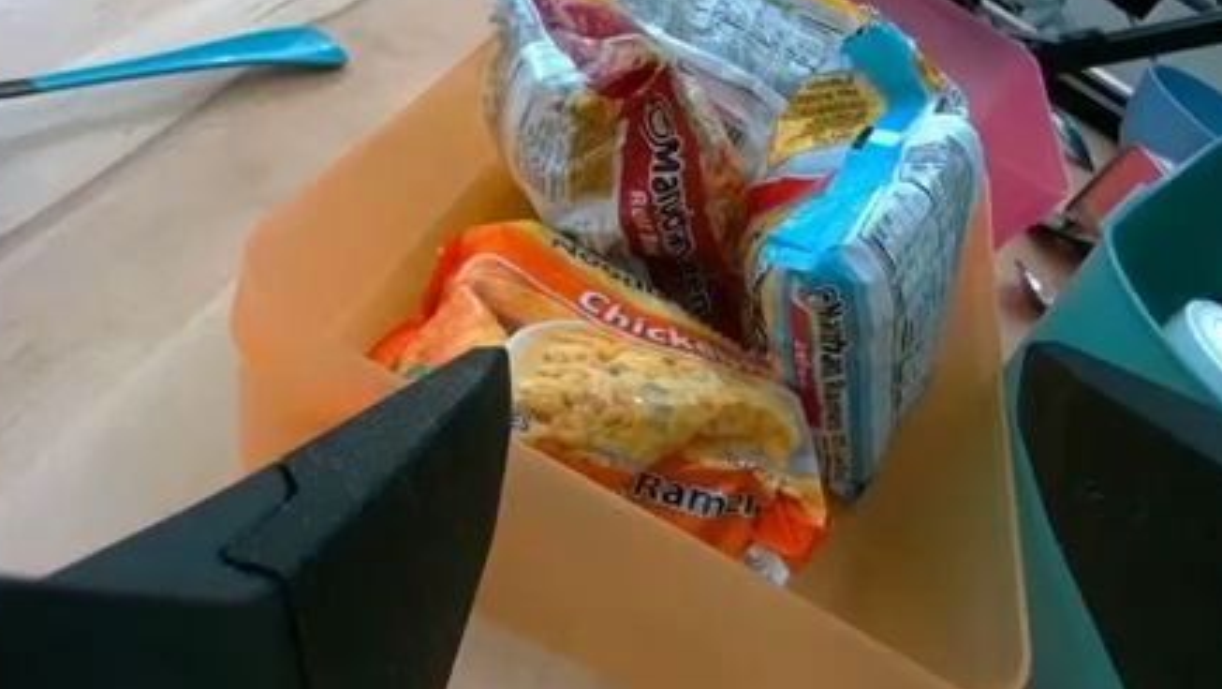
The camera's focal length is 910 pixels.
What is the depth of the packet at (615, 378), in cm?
23.4
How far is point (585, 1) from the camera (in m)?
0.274
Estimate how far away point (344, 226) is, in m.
0.219
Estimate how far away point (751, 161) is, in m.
0.310
